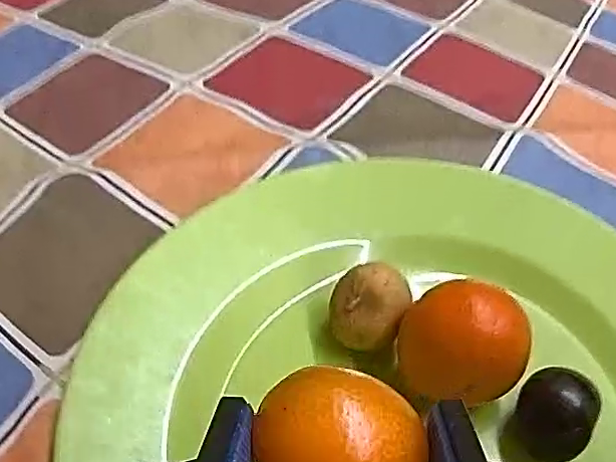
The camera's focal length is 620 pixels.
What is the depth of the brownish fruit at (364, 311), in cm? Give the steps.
Actual size ≈ 3.0 cm
Opposite edges: (345, 350), (389, 265)
Size in pixels = √((389 - 345)² + (350 - 265)²) = 96 px
Depth = focal length × actual size / size in pixels = 620 × 3.0 / 96 = 19.4 cm
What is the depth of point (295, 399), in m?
0.111
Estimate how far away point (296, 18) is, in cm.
35.5
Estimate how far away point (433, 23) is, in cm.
36.6
